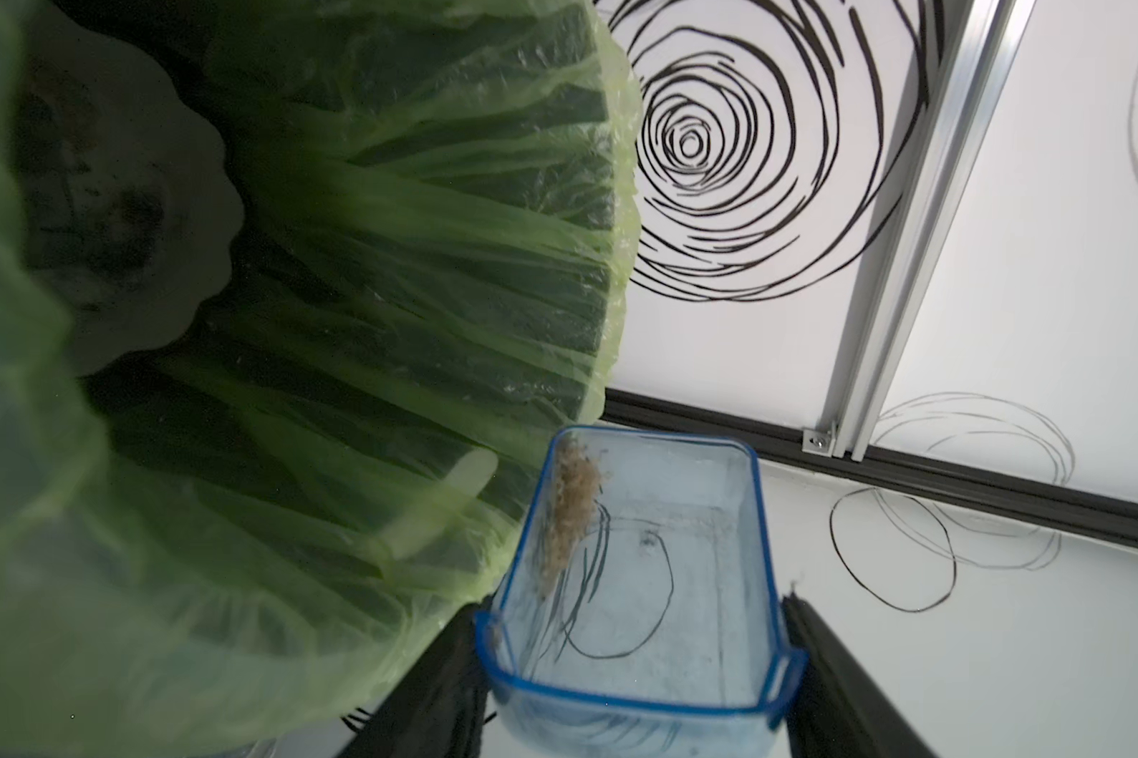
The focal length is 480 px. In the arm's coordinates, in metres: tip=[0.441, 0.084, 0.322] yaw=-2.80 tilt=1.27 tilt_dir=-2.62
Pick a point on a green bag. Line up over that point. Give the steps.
Green bag: pixel (230, 608)
Spot straight below the gripper: (545, 597)
Error right in the image: about -0.033 m
Error up in the image: about 0.017 m (measured parallel to the ground, though from here the point appears below the landing spot)
Image right, in the arm's axes = (cos(yaw), sin(yaw)) = (cos(-2.80), sin(-2.80)) = (-0.942, -0.335)
Image up, in the arm's axes = (-sin(yaw), cos(yaw)) = (0.335, -0.942)
Move = error right * image right + error up * image up = -0.033 * (-0.942, -0.335) + 0.017 * (0.335, -0.942) = (0.037, -0.005) m
Target = tip + move = (0.441, 0.084) + (0.037, -0.005) = (0.478, 0.079) m
Length of the move = sqrt(0.037^2 + (-0.005)^2) = 0.037 m
Lined up before the move (within 0.02 m)? 0.037 >= 0.02, so no
